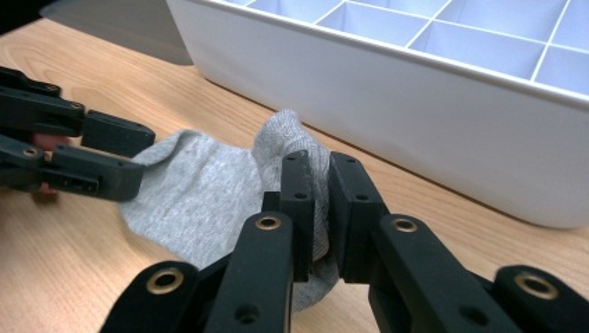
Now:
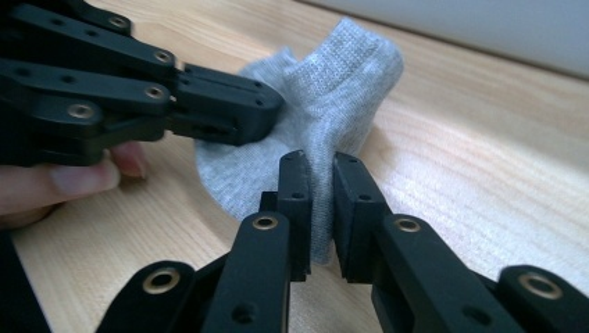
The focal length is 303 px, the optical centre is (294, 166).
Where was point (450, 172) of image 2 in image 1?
hidden
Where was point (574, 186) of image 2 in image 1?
hidden
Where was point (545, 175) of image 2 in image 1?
hidden
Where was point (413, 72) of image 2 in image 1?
hidden
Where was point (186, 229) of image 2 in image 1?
[93, 269]
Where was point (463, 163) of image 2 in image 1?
hidden
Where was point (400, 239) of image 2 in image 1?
on the gripper
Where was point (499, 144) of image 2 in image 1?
hidden
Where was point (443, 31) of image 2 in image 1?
[305, 120]
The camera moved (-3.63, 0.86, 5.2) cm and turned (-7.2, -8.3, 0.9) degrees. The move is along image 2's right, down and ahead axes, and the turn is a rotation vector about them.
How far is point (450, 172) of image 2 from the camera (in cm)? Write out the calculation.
In image 1: hidden, so can't triangulate
Depth by eye ~ 11.6 cm
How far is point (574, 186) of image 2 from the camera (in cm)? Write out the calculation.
In image 1: hidden, so can't triangulate
Depth by eye ~ 10.3 cm
